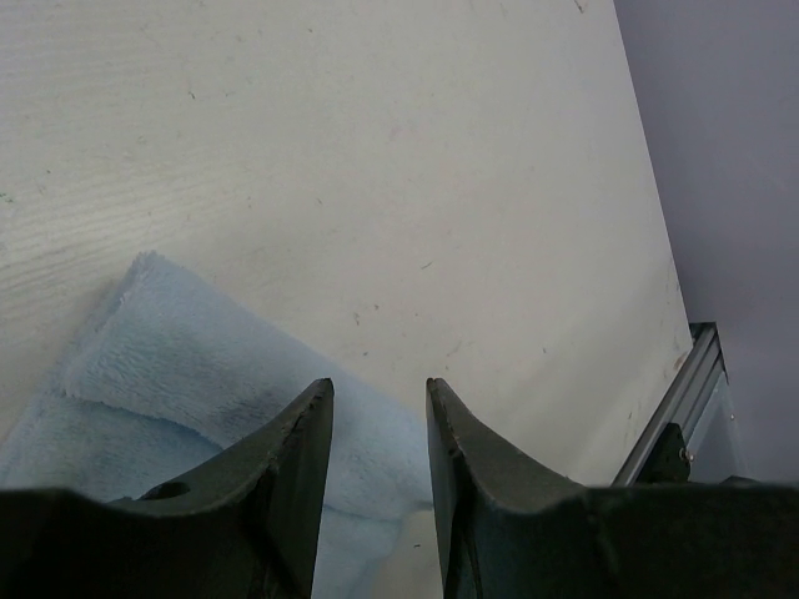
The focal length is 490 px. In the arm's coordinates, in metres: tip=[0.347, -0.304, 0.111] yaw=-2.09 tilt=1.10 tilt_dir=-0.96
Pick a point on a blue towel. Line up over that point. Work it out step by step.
Blue towel: pixel (172, 373)
Spot straight below the gripper: (270, 374)
Gap right in the picture ≈ -0.037 m
Gap up in the picture ≈ 0.001 m
Picture right, in the arm's axes = (cos(yaw), sin(yaw)) = (cos(-2.09), sin(-2.09)) = (-0.496, -0.868)
Picture up, in the arm's axes = (-sin(yaw), cos(yaw)) = (0.868, -0.496)
Move = gap right · picture right + gap up · picture up = -0.037 · (-0.496, -0.868) + 0.001 · (0.868, -0.496) = (0.019, 0.032) m
New position = tip + move = (0.347, -0.304) + (0.019, 0.032) = (0.366, -0.272) m
Length of the move = √(0.019² + 0.032²) = 0.037 m
Already lined up (within 0.02 m)? 0.037 ≥ 0.02, so no
